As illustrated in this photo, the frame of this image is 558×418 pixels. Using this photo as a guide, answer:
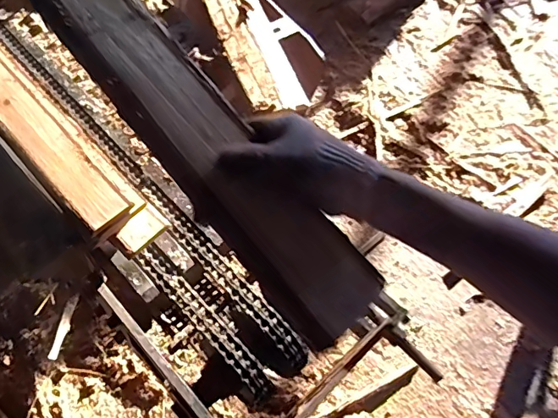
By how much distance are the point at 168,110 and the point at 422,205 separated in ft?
0.782

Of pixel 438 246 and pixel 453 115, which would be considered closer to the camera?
pixel 438 246

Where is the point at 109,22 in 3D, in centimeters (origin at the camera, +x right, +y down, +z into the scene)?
(-16.3, -18.1, 42.7)

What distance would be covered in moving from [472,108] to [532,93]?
0.271m

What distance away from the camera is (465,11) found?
2.242 m

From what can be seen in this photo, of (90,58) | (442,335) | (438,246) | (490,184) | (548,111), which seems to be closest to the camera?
(90,58)

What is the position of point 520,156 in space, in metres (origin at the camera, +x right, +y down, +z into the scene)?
(0.820, -0.196, 1.934)

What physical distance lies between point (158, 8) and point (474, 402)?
1314 millimetres

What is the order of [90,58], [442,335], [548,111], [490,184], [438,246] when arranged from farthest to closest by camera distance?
1. [548,111]
2. [490,184]
3. [442,335]
4. [438,246]
5. [90,58]

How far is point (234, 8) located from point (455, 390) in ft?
3.940

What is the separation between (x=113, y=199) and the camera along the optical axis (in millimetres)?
532

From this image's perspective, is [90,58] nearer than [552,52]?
Yes

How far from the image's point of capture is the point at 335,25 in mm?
2026

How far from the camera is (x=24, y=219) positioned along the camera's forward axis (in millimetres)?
582

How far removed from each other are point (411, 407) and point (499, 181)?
0.862 m

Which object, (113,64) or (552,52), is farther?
(552,52)

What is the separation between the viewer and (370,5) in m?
2.130

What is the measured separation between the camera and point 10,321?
123.1 cm

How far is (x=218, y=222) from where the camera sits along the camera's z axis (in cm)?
44.1

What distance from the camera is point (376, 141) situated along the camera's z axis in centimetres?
183.7

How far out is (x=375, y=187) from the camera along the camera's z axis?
44.1 centimetres

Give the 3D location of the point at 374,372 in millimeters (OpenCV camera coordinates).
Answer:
(245, 455, 1456)

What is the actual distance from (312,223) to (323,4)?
1.750m
